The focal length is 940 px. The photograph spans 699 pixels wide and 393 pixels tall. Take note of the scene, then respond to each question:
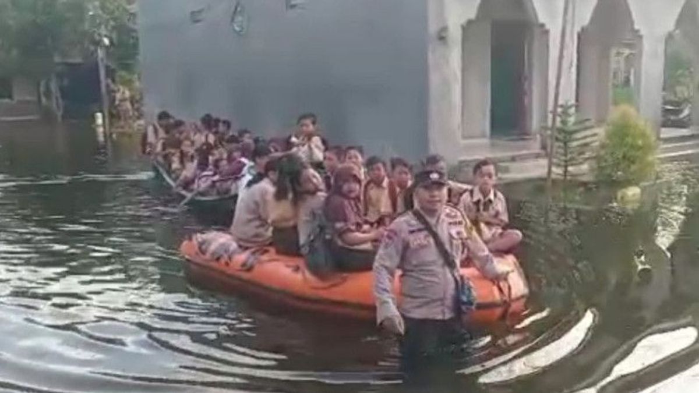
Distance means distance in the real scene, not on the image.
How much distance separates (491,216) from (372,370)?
2543 millimetres

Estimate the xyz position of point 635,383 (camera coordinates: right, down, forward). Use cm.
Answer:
(184, 120, 602)

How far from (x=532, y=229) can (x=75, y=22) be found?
90.6 ft

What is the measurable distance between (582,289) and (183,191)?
7091 mm

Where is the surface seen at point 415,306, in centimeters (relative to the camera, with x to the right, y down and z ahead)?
(42, 70, 594)

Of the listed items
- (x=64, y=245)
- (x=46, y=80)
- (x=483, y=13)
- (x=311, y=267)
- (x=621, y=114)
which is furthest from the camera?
(x=46, y=80)

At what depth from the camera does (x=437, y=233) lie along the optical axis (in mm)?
5828

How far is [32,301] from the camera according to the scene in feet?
27.1

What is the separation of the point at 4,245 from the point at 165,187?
4901 millimetres

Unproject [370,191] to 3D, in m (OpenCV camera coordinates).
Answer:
(0.19, -0.05, 8.77)

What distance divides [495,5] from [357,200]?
10.1m

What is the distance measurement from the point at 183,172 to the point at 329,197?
23.4 ft

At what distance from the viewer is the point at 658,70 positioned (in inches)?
698

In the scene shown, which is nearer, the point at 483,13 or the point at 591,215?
the point at 591,215

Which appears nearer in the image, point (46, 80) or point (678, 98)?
point (678, 98)

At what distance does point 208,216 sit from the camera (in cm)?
1252

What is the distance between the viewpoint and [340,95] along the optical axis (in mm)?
16625

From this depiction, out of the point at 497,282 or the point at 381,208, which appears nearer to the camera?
the point at 497,282

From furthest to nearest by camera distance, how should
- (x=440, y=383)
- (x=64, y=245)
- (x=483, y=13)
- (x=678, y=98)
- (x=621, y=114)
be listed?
(x=678, y=98) > (x=483, y=13) > (x=621, y=114) > (x=64, y=245) > (x=440, y=383)

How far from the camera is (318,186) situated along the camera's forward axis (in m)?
8.12

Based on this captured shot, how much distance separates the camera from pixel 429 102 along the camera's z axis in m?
14.5

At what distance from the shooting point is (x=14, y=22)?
115ft

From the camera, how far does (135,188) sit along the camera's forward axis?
1556cm
